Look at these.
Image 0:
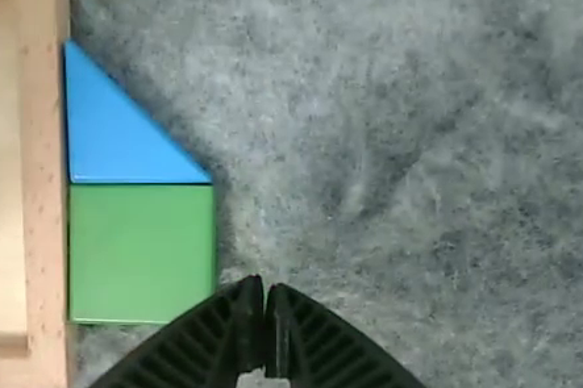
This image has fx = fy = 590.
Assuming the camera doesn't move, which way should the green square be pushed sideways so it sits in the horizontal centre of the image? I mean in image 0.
Right
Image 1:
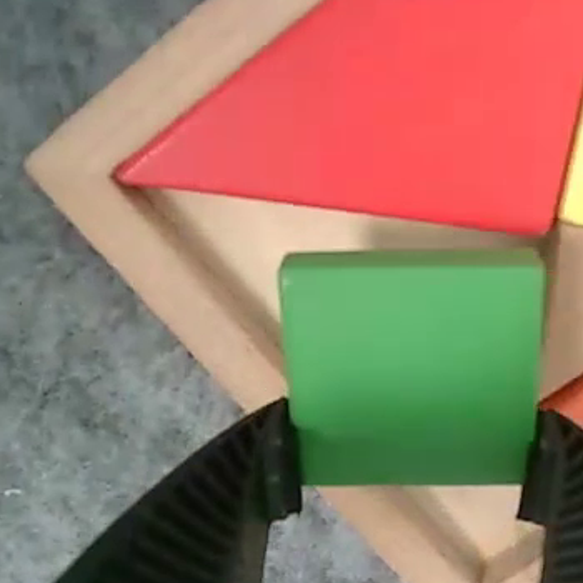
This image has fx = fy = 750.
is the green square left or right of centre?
Right
